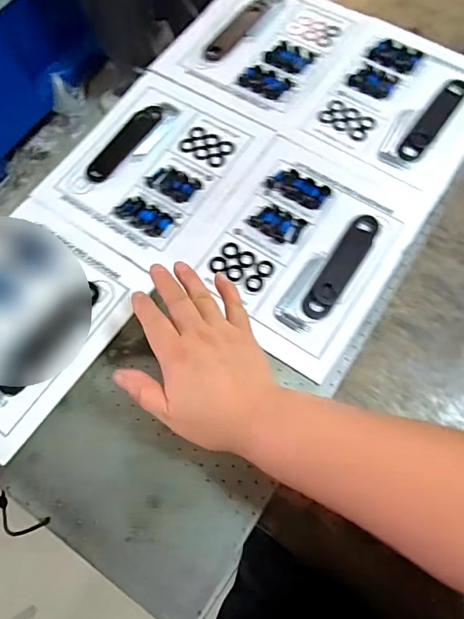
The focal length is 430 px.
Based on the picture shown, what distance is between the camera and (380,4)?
0.61 metres

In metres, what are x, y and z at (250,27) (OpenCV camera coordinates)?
(0.023, -0.363, 0.571)

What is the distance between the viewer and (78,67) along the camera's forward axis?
1.39 metres

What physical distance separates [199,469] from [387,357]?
8.12 inches

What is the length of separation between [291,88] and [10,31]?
1.08 m

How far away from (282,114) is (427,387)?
0.35 metres

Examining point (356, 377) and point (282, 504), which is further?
point (356, 377)

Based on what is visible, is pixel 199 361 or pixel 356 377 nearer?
pixel 199 361

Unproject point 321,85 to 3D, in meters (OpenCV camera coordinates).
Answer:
(0.108, -0.270, 0.532)

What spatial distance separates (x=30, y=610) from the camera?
2.913ft

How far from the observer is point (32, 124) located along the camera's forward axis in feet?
4.54

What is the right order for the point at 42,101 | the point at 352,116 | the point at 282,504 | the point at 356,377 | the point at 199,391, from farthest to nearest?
1. the point at 42,101
2. the point at 352,116
3. the point at 356,377
4. the point at 282,504
5. the point at 199,391

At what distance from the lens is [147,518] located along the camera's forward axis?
358mm

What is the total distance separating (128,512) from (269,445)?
0.17 m

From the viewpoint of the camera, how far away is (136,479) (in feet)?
1.21

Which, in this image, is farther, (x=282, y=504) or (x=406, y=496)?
(x=282, y=504)

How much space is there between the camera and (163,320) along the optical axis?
0.34m

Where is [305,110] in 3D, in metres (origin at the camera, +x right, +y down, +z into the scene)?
(0.086, -0.234, 0.519)

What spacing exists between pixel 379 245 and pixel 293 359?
0.15 m

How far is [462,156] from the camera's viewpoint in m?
0.49

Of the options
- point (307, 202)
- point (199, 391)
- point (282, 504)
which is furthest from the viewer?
point (307, 202)

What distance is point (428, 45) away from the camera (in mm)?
545

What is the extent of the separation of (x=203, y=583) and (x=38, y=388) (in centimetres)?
23.0
